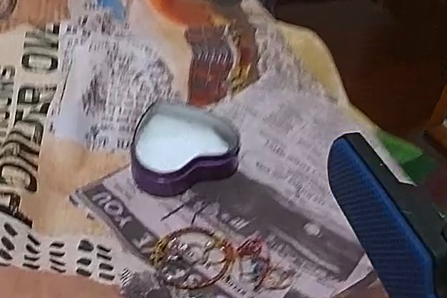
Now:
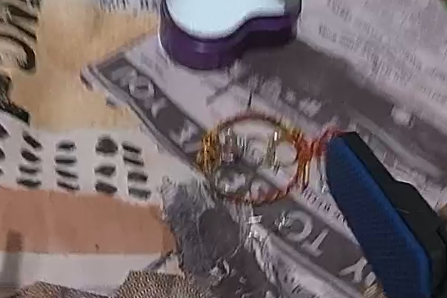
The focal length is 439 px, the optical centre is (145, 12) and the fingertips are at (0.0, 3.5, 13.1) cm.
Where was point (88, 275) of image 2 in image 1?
out of view
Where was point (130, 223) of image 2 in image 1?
[98, 293]
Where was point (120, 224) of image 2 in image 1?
[91, 294]
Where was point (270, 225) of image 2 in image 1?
out of view
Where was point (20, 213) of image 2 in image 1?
[25, 283]
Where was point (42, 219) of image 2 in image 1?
[39, 287]
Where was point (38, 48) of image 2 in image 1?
[39, 175]
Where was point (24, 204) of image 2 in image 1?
[28, 278]
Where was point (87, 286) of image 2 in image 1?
out of view
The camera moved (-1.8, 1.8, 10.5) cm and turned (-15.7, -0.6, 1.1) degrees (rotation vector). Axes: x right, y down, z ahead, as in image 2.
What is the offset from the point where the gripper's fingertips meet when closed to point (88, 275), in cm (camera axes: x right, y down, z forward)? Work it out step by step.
In image 1: out of view, so can't triangulate
Estimated depth ≈ 14.5 cm
Right of the camera ≈ -2.2 cm
Down from the camera ≈ 10.0 cm
Offset = (right, down, depth) - fingertips = (-2.2, 10.0, 14.5) - (0.0, 3.5, 13.1) = (-2.2, 6.5, 1.4) cm
If I closed now, would that point be between the fingertips? no
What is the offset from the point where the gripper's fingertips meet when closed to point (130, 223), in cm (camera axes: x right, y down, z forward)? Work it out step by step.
In image 1: (98, 293)
Lens distortion: too large to triangulate
Estimated depth ≈ 17.4 cm
Right of the camera ≈ -0.6 cm
Down from the camera ≈ 9.1 cm
Offset = (right, down, depth) - fingertips = (-0.6, 9.1, 17.4) - (0.0, 3.5, 13.1) = (-0.6, 5.6, 4.3) cm
If I closed now, would that point be between the fingertips? no
